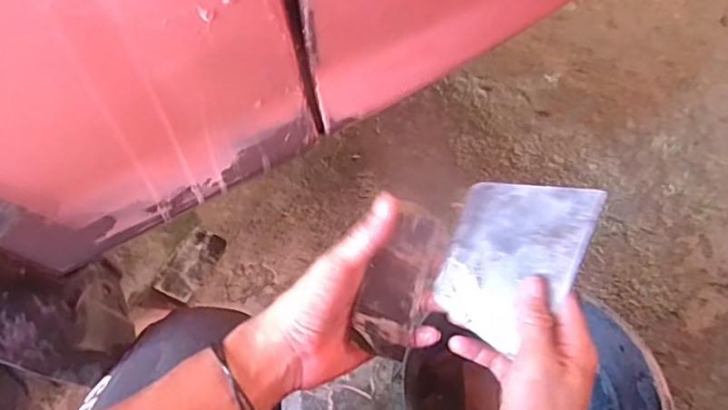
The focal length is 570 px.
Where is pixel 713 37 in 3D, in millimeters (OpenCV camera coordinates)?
(718, -345, 1177)

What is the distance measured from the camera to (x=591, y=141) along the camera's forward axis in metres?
1.039

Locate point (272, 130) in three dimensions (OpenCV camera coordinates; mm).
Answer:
(-63, -51, 392)

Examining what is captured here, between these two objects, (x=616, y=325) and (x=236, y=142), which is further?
(x=616, y=325)

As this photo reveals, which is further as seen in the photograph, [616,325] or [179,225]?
[179,225]

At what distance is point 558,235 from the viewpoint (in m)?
0.442

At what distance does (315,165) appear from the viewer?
1.011 metres

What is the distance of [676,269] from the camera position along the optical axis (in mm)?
916

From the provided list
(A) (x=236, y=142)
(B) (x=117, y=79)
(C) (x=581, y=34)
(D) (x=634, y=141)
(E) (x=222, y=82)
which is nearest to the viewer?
(B) (x=117, y=79)

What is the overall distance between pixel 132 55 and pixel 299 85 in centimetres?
11.9

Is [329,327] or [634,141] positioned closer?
[329,327]

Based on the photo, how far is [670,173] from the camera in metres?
1.009

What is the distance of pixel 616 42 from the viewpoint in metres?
1.167

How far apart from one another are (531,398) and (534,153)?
70.5 centimetres

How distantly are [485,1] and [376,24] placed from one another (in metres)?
0.088

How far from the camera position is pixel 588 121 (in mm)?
1062

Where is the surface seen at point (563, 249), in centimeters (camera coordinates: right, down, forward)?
(15.3, 3.4, 43.8)

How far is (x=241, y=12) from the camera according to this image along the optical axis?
0.279 metres

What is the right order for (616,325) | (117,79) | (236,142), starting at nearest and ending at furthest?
1. (117,79)
2. (236,142)
3. (616,325)

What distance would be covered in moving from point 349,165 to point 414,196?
127mm

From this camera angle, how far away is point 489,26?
40.8 cm

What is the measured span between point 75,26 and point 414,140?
0.831 metres

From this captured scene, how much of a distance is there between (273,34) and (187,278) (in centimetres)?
66.6
